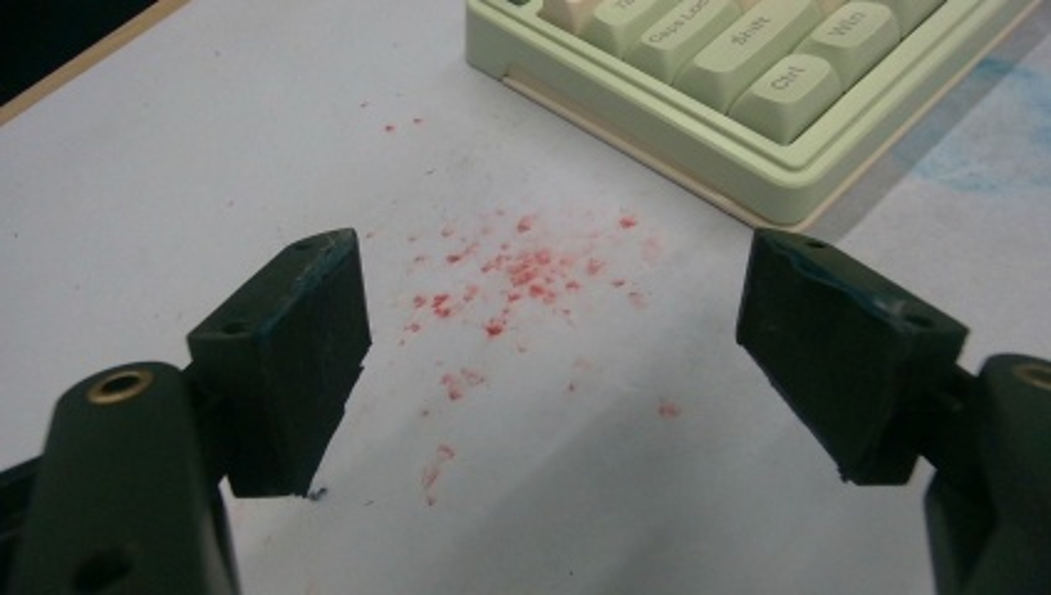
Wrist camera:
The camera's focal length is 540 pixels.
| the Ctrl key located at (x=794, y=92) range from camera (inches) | 5 |
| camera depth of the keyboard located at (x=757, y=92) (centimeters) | 13 |
